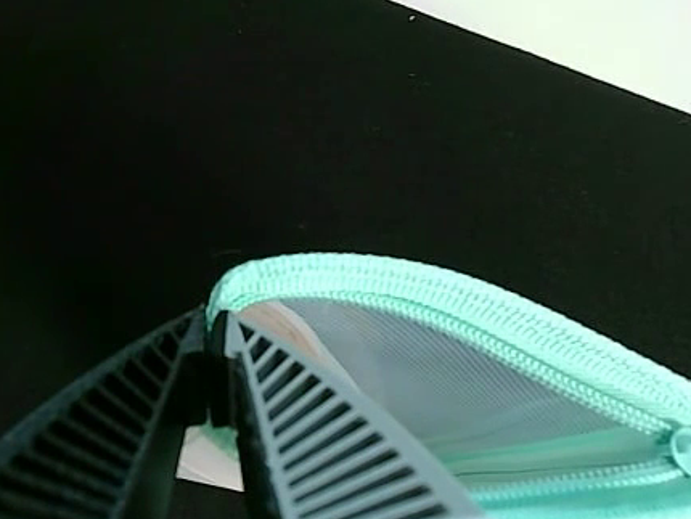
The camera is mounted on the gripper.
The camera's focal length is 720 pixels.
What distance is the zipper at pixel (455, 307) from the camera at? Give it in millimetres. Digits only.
155
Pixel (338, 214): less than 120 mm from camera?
No
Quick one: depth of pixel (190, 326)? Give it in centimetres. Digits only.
13.5
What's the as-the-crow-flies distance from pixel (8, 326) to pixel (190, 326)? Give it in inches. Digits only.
4.6
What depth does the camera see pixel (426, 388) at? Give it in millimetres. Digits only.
165
